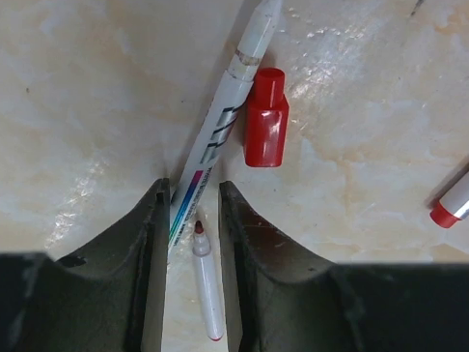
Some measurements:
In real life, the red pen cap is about 3.4 cm long.
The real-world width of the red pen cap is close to 1.4 cm.
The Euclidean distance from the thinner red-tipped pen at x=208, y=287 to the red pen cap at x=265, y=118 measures 10.3 cm.
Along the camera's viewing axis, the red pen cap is 12.3 cm out.
